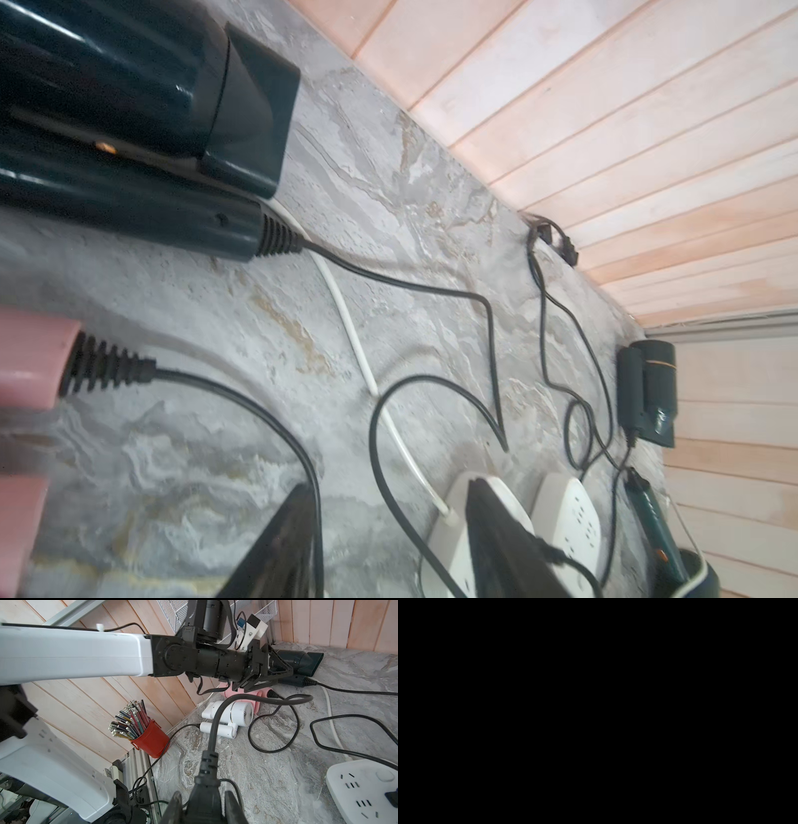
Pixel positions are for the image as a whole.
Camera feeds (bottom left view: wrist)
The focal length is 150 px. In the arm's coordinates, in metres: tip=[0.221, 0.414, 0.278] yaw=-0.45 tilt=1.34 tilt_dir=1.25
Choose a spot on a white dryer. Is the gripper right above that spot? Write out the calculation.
White dryer: at (239, 714)
Spot straight below the gripper: (205, 799)
Offset right in the picture ~ 0.005 m
Offset up in the picture ~ 0.269 m
Picture right, in the arm's axes = (cos(yaw), sin(yaw)) = (cos(-0.45), sin(-0.45)) = (0.900, -0.435)
Picture up, in the arm's axes = (-sin(yaw), cos(yaw)) = (0.435, 0.900)
Move = offset right * picture right + offset up * picture up = 0.005 * (0.900, -0.435) + 0.269 * (0.435, 0.900) = (0.122, 0.240) m
New position = tip + move = (0.221, 0.414) + (0.122, 0.240) = (0.343, 0.654) m
Distance to move = sqrt(0.122**2 + 0.240**2) = 0.269 m
Lined up (within 0.02 m)? 0.269 >= 0.02, so no
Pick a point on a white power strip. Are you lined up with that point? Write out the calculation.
White power strip: at (380, 815)
Spot straight below the gripper: (205, 799)
Offset right in the picture ~ 0.157 m
Offset up in the picture ~ 0.034 m (measured parallel to the ground, though from here the point appears below the landing spot)
Picture right, in the arm's axes = (cos(yaw), sin(yaw)) = (cos(-0.45), sin(-0.45)) = (0.900, -0.435)
Picture up, in the arm's axes = (-sin(yaw), cos(yaw)) = (0.435, 0.900)
Move = offset right * picture right + offset up * picture up = 0.157 * (0.900, -0.435) + 0.034 * (0.435, 0.900) = (0.156, -0.038) m
New position = tip + move = (0.221, 0.414) + (0.156, -0.038) = (0.377, 0.376) m
Distance to move = sqrt(0.156**2 + (-0.038)**2) = 0.161 m
Lined up (within 0.02 m)? 0.161 >= 0.02, so no
